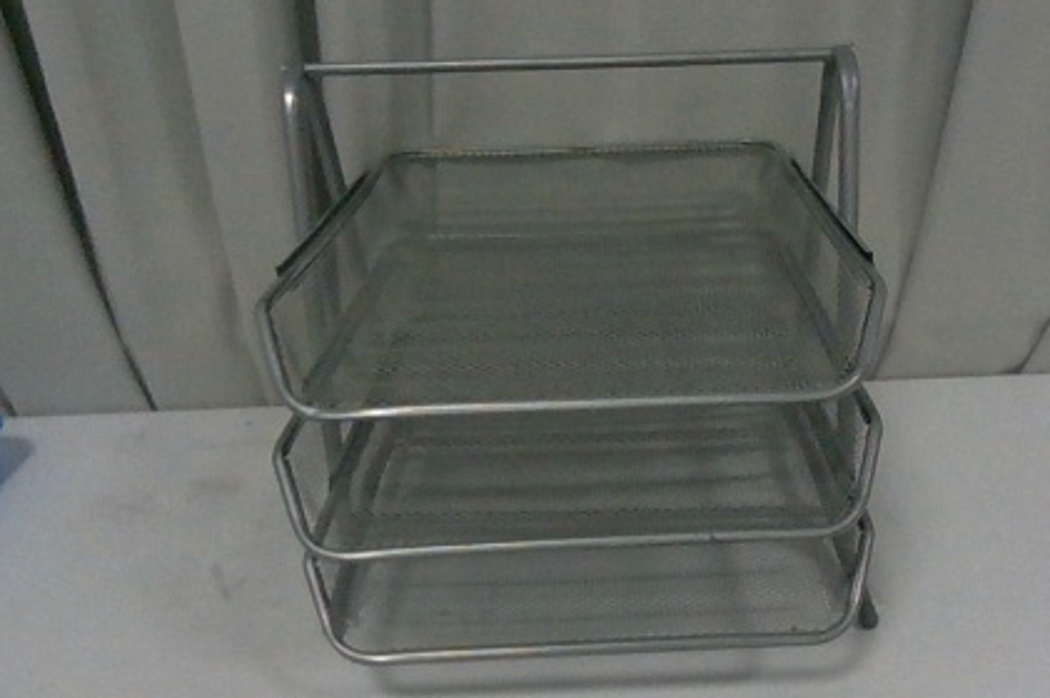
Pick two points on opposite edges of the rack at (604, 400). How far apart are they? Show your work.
True size ≈ 25.0 cm
Edges: (269, 366), (872, 346)
Apparent size = √((872 − 269)² + (366 − 346)²) = 603 px
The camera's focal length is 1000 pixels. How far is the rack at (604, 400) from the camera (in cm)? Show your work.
Depth = focal length × true size / apparent size = 1000 × 25.0 / 603 = 41.5 cm
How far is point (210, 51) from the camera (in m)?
0.610
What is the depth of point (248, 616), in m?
0.556
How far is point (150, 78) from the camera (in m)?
0.635
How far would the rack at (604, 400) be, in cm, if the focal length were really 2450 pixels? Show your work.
Depth = focal length × true size / apparent size = 2450 × 25.0 / 603 = 101.6 cm
